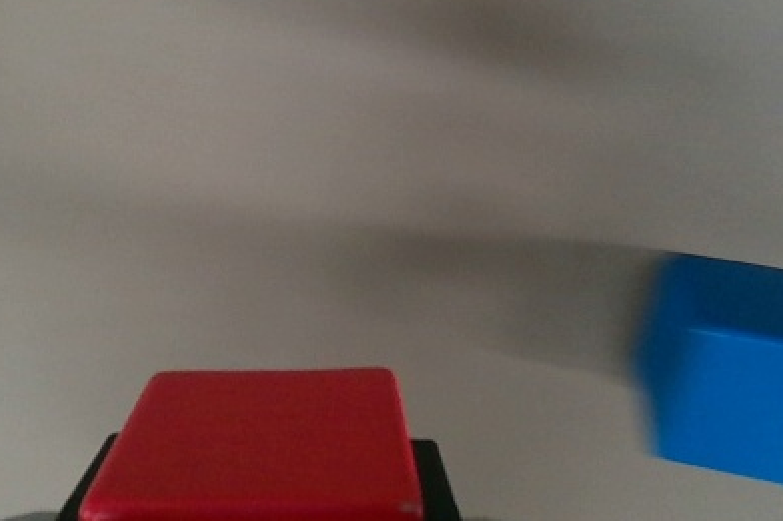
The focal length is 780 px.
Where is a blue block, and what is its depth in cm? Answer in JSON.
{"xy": [752, 370], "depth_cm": 22.1}
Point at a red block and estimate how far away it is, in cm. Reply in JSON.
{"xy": [248, 486], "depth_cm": 11.9}
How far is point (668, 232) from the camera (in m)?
0.259
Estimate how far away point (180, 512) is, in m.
0.114
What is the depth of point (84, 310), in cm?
32.7
